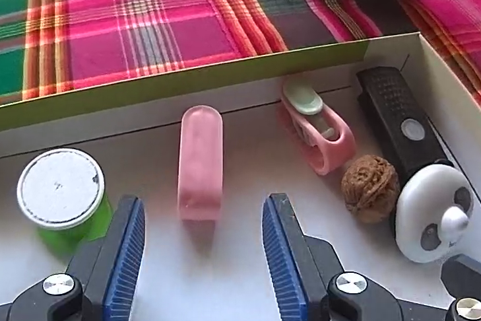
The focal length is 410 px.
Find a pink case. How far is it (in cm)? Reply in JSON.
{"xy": [200, 162], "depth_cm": 16.1}
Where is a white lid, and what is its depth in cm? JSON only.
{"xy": [63, 198], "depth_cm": 13.8}
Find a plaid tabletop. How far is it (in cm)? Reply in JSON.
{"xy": [96, 10], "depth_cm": 26.6}
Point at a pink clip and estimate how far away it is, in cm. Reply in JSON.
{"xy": [317, 125], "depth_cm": 18.2}
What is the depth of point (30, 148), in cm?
18.4
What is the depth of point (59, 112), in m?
0.174
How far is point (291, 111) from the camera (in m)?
0.186
